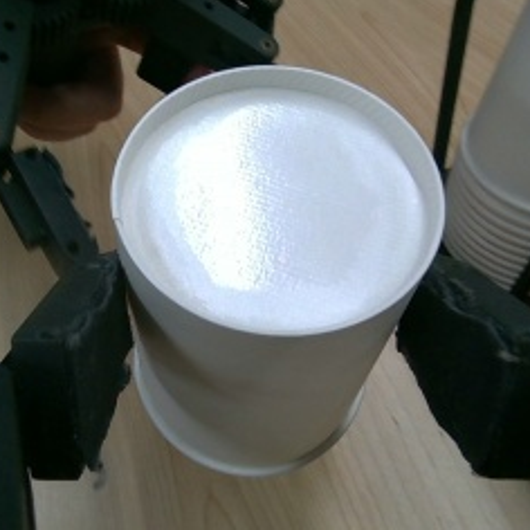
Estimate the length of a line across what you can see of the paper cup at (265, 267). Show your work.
Actual span: about 5.2 cm
Edges: (114, 193), (392, 330)
Apparent span = sqrt((392 - 114)^2 + (330 - 193)^2) = 310 px
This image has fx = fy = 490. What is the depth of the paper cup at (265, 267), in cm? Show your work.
Distance = focal length * actual span / apparent span = 490 * 5.2 / 310 = 8.2 cm
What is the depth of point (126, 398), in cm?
22.0
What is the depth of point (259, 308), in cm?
7.6
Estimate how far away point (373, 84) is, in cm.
32.4
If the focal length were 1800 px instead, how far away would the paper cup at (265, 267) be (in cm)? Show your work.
Distance = focal length * actual span / apparent span = 1800 * 5.2 / 310 = 30.2 cm
